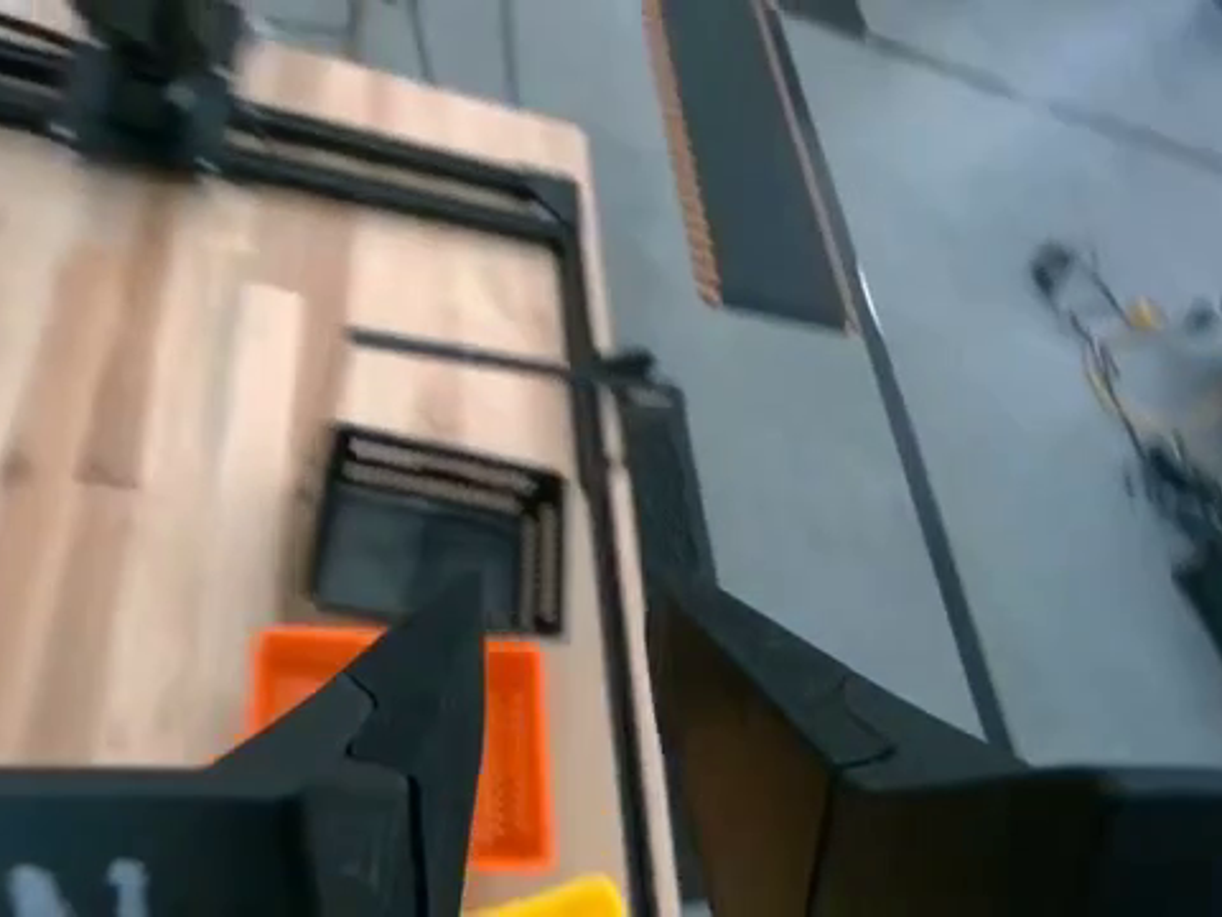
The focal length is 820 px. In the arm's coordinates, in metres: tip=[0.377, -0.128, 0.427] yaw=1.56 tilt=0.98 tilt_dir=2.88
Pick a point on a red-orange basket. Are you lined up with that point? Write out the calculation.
Red-orange basket: at (306, 653)
Going straight down, the gripper lands at: (235, 897)
Gap right in the image ≈ 0.009 m
Gap up in the image ≈ 0.106 m
Image right, in the arm's axes = (cos(yaw), sin(yaw)) = (cos(1.56), sin(1.56)) = (0.011, 1.000)
Image up, in the arm's axes = (-sin(yaw), cos(yaw)) = (-1.000, 0.011)
Move = gap right · image right + gap up · image up = 0.009 · (0.011, 1.000) + 0.106 · (-1.000, 0.011) = (-0.106, 0.010) m
Target = tip + move = (0.377, -0.128) + (-0.106, 0.010) = (0.271, -0.118) m
Length of the move = √((-0.106)² + 0.010²) = 0.106 m
Lined up (within 0.02 m)? 0.106 ≥ 0.02, so no
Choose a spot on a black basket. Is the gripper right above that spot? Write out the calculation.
Black basket: at (441, 513)
Going straight down, the gripper lands at: (235, 897)
Gap right in the image ≈ 0.093 m
Gap up in the image ≈ 0.231 m
Image right, in the arm's axes = (cos(yaw), sin(yaw)) = (cos(1.56), sin(1.56)) = (0.011, 1.000)
Image up, in the arm's axes = (-sin(yaw), cos(yaw)) = (-1.000, 0.011)
Move = gap right · image right + gap up · image up = 0.093 · (0.011, 1.000) + 0.231 · (-1.000, 0.011) = (-0.230, 0.096) m
Target = tip + move = (0.377, -0.128) + (-0.230, 0.096) = (0.147, -0.032) m
Length of the move = √((-0.230)² + 0.096²) = 0.249 m
Lined up (within 0.02 m)? 0.249 ≥ 0.02, so no
